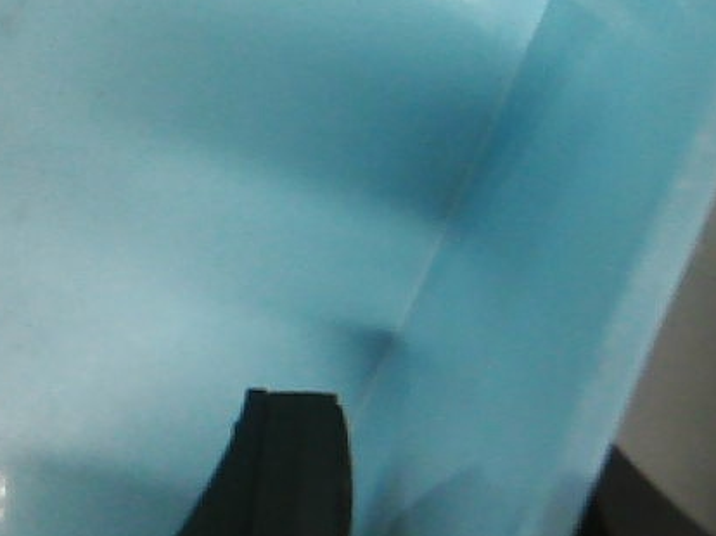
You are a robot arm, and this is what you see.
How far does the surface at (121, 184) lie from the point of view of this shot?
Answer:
17.5 cm
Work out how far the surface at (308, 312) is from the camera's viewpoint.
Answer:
17.9 cm
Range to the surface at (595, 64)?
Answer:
13.1 cm
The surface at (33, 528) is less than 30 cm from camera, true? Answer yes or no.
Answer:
yes
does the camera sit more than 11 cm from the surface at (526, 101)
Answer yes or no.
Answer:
yes
